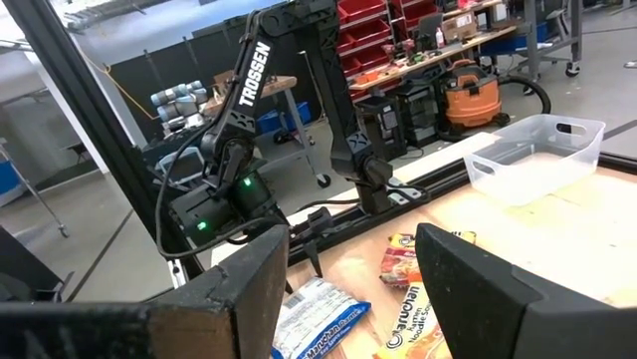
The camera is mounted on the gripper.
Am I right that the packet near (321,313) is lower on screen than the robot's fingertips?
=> yes
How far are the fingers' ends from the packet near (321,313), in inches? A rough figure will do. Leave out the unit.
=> 14
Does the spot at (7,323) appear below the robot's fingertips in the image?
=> yes
